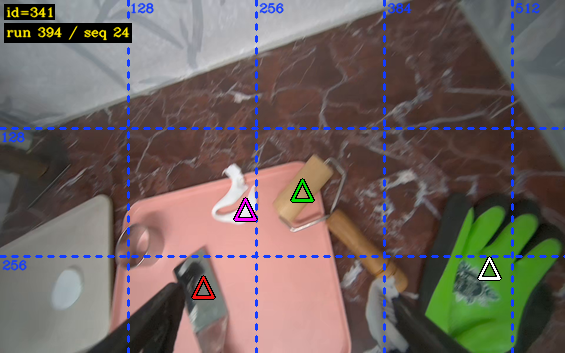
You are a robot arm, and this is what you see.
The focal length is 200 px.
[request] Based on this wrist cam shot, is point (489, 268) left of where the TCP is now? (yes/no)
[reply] no
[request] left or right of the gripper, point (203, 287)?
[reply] Confirmed: left.
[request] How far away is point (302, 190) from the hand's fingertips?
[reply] Close to 19.5 cm.
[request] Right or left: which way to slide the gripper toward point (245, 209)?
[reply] Left, that's it.
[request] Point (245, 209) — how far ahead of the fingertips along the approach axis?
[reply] About 21.7 cm.
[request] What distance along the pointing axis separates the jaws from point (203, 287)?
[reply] Looks like 15.0 cm.
